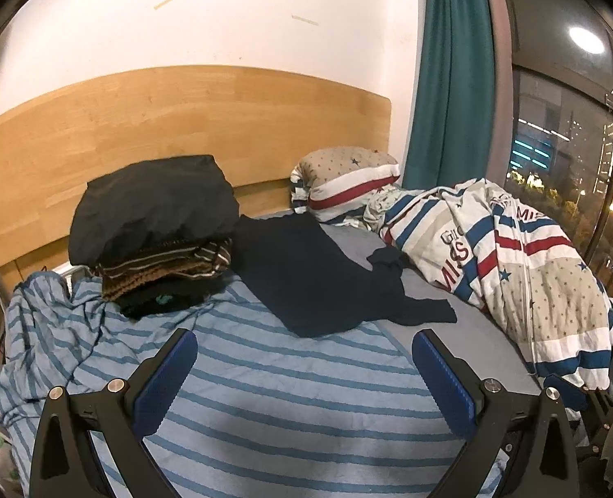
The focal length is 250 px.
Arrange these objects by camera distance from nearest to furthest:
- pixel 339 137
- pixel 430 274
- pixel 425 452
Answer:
pixel 425 452 → pixel 430 274 → pixel 339 137

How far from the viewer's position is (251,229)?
626mm

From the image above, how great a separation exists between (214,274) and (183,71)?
45.2 cm

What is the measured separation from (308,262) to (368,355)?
0.242m

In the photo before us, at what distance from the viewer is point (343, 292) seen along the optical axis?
496mm

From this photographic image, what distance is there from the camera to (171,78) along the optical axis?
0.396m

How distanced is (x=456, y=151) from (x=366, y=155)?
0.449 m

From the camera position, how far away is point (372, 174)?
68.5 cm

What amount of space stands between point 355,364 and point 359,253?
30.6cm

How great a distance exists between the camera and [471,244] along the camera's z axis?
50.3 cm

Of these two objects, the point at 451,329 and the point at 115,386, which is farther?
the point at 451,329

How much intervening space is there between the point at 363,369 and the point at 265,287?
0.237m

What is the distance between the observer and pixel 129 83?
0.338 metres

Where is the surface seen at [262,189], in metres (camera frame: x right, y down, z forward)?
(-0.127, -0.173, 0.720)

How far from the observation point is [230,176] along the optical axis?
0.622 meters

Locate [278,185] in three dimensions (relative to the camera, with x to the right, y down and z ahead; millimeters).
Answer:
(-85, -192, 748)

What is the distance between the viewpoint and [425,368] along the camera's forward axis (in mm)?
88

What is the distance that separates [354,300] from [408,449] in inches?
11.69

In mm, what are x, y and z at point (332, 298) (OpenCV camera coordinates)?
(50, 95, 479)

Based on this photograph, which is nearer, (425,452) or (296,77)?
(425,452)

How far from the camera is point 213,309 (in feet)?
1.396

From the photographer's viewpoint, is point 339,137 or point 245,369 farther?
point 339,137

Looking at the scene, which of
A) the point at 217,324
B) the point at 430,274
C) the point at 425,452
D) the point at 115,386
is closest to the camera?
the point at 115,386
